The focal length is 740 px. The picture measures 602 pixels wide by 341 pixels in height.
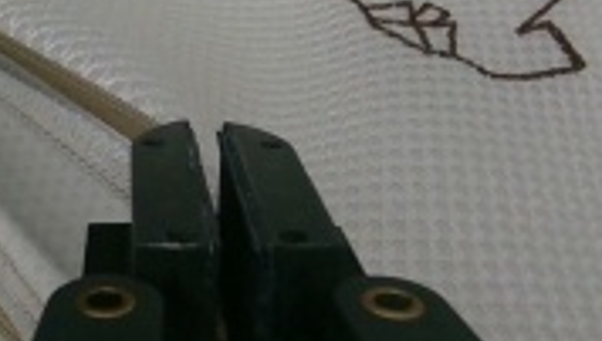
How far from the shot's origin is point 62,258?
5.03 inches

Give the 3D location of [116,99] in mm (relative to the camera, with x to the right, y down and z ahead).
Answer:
(-37, -14, 146)

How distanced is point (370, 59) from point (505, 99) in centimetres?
3.0

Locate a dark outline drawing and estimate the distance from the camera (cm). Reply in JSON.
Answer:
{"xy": [468, 1], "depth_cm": 18.6}

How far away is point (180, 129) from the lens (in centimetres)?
10.9

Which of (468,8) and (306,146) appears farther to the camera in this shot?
(468,8)

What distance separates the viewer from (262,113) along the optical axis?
162 mm

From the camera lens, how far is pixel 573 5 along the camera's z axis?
0.617ft

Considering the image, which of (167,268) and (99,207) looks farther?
(99,207)

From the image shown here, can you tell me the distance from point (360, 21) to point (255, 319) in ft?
0.371

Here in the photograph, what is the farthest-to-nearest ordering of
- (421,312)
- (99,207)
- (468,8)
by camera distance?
(468,8) → (99,207) → (421,312)

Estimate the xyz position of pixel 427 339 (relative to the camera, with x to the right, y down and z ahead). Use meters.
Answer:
(0.011, 0.015, 0.069)

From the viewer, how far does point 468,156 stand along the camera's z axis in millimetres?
161

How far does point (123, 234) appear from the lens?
0.089 m

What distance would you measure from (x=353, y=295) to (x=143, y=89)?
0.091 metres

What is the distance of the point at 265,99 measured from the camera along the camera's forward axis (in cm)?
16.4

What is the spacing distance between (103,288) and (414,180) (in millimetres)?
96

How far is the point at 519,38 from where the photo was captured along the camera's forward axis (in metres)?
0.181
